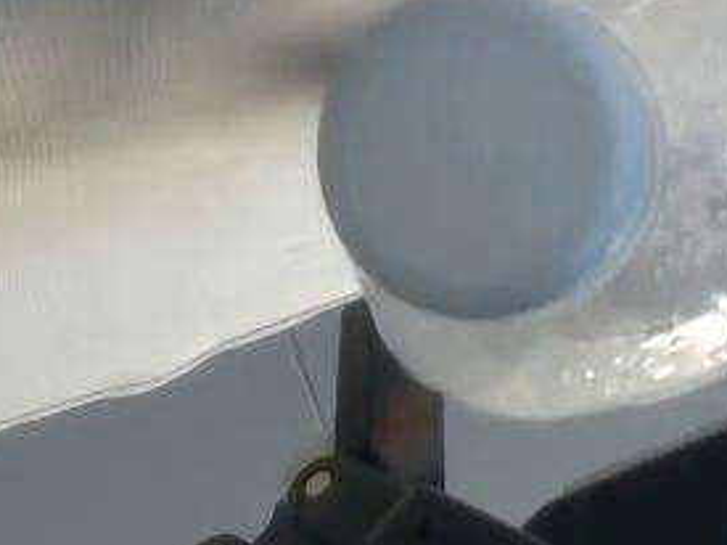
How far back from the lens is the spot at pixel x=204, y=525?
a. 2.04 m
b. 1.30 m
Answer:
b
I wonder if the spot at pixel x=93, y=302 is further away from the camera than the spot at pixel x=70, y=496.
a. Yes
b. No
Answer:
b
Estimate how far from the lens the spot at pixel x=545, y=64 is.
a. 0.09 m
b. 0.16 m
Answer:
b
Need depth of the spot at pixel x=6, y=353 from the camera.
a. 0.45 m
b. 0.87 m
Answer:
a
